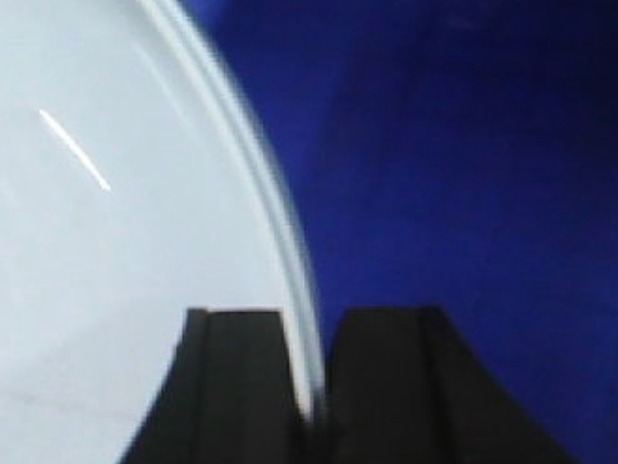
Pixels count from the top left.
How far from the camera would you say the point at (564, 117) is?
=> 46.9 cm
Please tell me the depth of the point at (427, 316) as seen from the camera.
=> 11.3 cm
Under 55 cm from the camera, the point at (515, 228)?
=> yes
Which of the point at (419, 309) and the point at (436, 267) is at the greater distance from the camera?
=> the point at (436, 267)
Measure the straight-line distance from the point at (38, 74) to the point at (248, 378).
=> 6.6 cm
